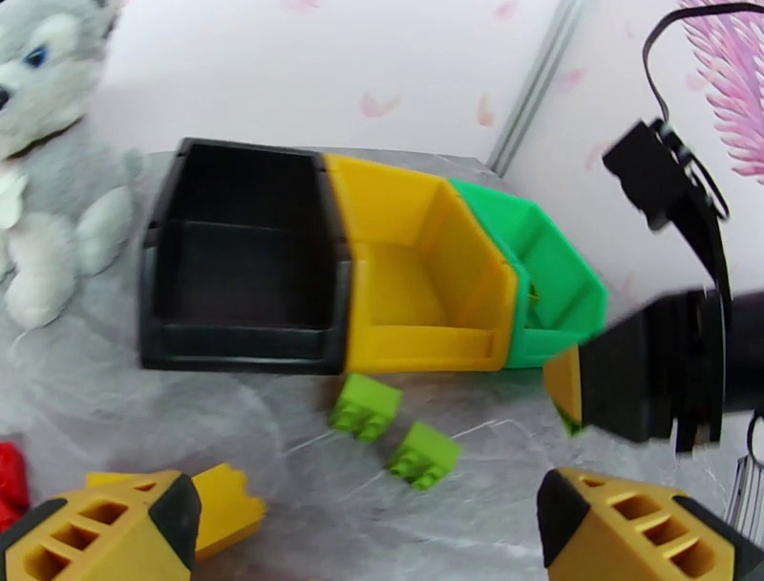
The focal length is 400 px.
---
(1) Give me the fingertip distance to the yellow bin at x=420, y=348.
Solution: 6.4 inches
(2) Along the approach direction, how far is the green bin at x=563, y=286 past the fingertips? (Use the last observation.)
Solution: 10.4 inches
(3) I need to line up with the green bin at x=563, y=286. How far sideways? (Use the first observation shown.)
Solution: right 7.4 inches
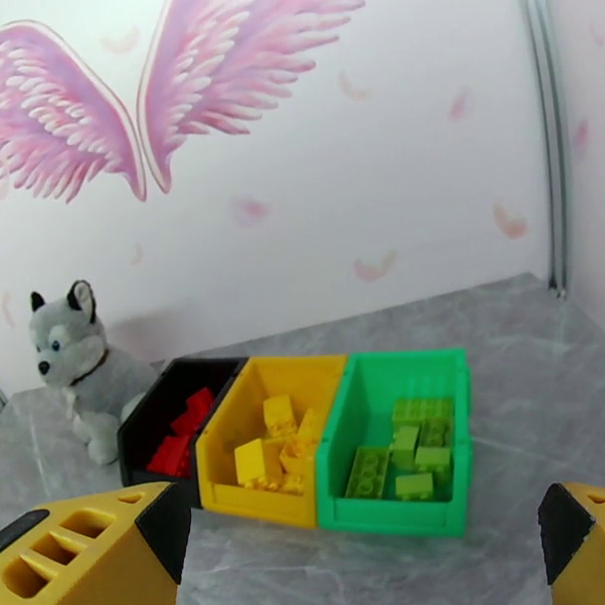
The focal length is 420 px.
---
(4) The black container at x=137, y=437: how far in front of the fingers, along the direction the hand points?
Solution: 9.4 inches
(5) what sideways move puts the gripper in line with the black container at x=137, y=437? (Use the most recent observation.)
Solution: left 10.0 inches
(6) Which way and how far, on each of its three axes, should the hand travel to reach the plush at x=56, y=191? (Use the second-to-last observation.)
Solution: left 7.5 inches, then up 2.4 inches, then forward 5.0 inches
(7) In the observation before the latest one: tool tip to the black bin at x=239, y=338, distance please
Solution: 5.6 inches
